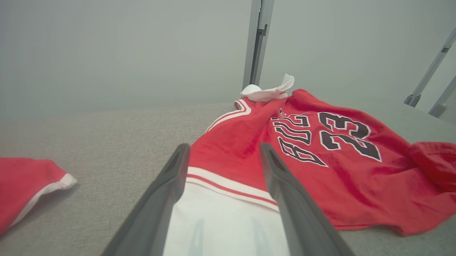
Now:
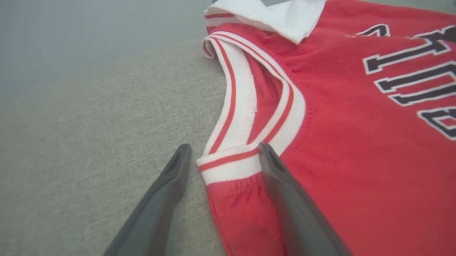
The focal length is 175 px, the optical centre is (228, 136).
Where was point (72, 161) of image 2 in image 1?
[173, 149]
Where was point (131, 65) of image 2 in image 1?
[198, 113]
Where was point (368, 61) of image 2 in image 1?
[322, 133]
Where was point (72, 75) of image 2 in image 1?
[163, 110]
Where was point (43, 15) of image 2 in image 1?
[137, 69]
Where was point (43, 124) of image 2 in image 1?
[153, 131]
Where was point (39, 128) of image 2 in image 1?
[151, 132]
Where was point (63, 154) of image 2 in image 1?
[167, 145]
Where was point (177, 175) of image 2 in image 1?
on the gripper
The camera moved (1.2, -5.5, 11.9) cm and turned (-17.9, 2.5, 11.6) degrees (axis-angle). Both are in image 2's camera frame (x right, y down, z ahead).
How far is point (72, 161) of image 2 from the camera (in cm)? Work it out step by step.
Same point in image 1: (173, 149)
Lens distortion: too large to triangulate
Depth ≈ 10.6 cm
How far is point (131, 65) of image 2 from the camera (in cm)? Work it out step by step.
Same point in image 1: (198, 113)
Lens distortion: small
Corrected for the turn = (198, 113) rotated by (17.9, -2.5, -11.6) degrees = (177, 61)
Shift in x = 177 − 131 = 46 px
Pixels from centre = 177 − 228 = -51 px
Depth = (focal length × move right − pixels from centre × move ahead) ÷ shift = (175 × 1.2 − (-51) × 11.9) ÷ 46 = (210 − (-606.9)) ÷ 46 = 816.9 ÷ 46 = 17.8 cm
